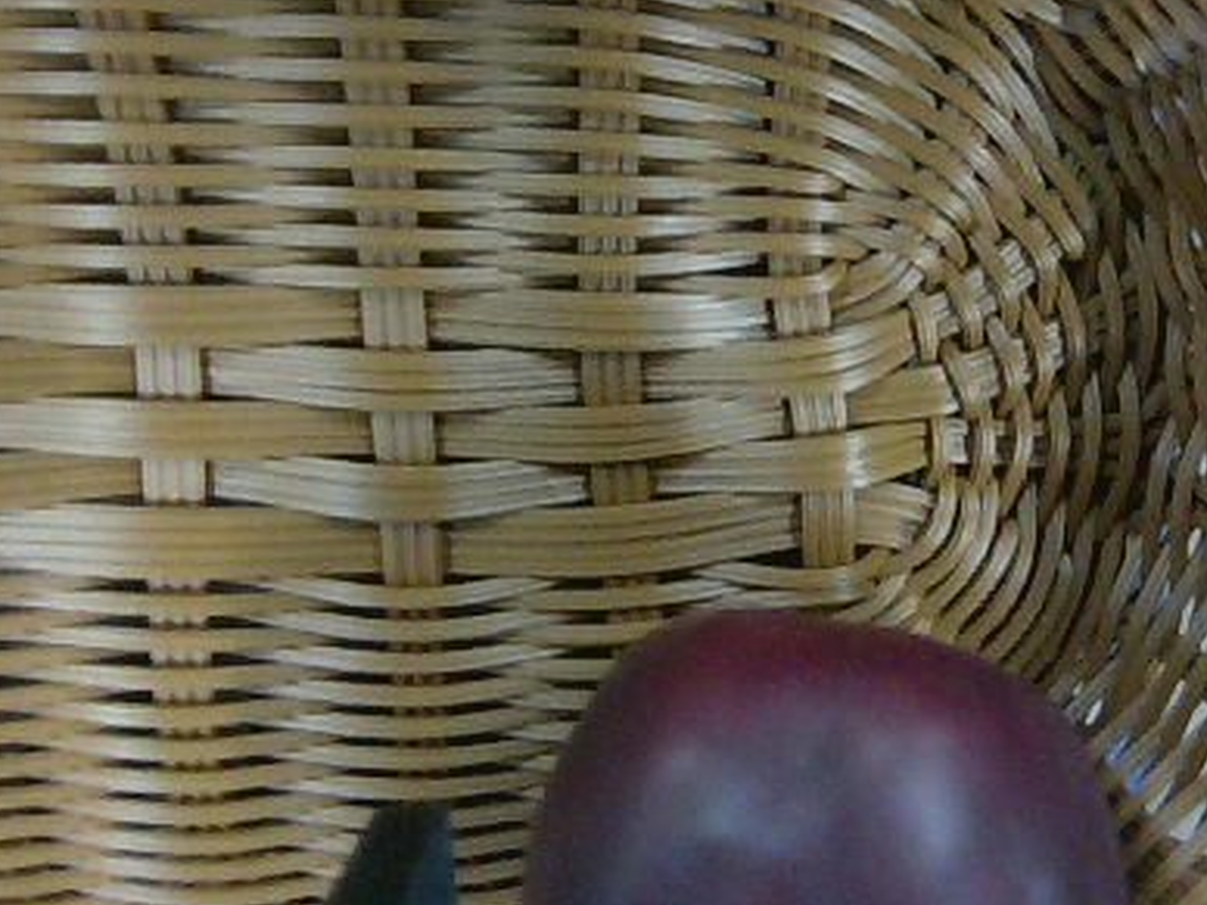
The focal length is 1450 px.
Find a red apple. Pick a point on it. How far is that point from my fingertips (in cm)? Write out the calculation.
Where the fingertips would meet: pixel (884, 831), depth ~ 16.0 cm
Red apple: pixel (822, 838), depth ~ 17.3 cm
Ahead = object depth - fingertip depth = 17.3 - 16.0 = 1.3 cm
Right of the fingertips ~ -0.6 cm
Down from the fingertips ~ 0.6 cm
Straight-line distance = sqrt(ahead**2 + right**2 + down**2) = sqrt(1.3**2 + (-0.6)**2 + 0.6**2) = 1.6 cm
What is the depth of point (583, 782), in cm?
19.0
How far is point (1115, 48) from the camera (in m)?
0.211
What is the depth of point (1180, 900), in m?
0.211
